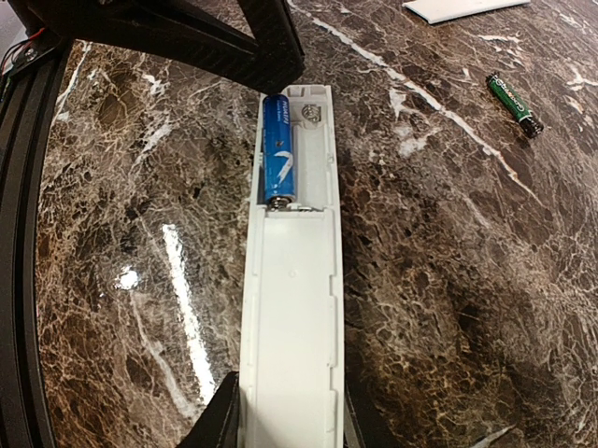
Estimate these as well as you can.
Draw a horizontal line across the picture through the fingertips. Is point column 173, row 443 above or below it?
below
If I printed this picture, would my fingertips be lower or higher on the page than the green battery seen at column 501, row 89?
lower
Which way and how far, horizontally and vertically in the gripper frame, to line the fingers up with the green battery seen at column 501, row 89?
11.3cm right, 9.5cm up
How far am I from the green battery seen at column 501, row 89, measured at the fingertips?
17.4cm
